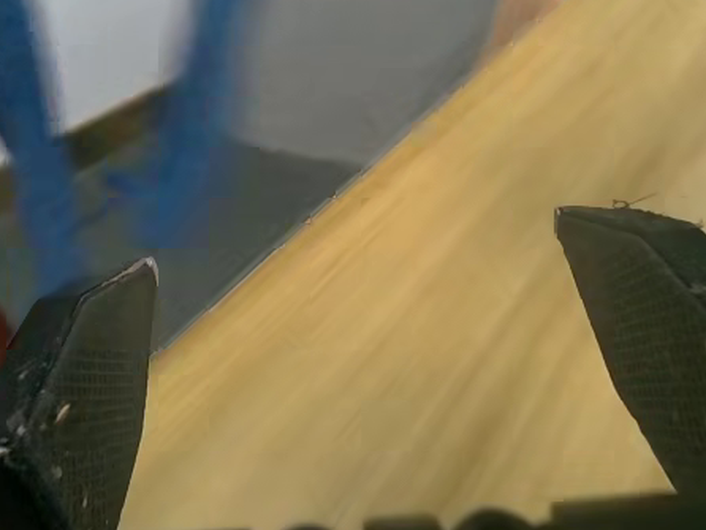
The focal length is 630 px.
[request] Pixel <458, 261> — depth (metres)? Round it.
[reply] about 0.29 m
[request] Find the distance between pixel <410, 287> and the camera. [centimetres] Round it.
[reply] about 28 cm
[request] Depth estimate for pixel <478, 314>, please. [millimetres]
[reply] about 279 mm
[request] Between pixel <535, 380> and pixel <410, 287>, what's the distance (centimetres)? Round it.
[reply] about 6 cm
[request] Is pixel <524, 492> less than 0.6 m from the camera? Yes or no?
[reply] yes
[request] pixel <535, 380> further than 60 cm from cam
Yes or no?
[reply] no
